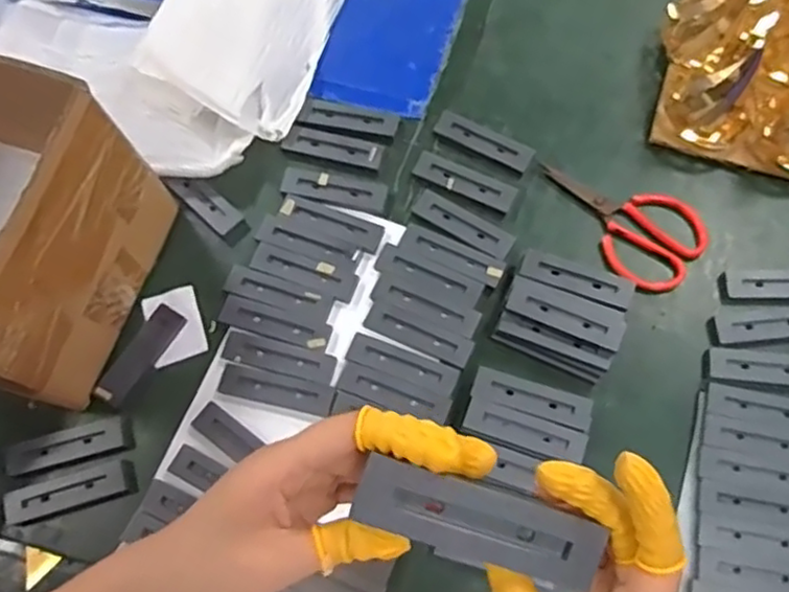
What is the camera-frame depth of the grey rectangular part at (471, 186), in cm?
70.6
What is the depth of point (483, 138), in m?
0.721
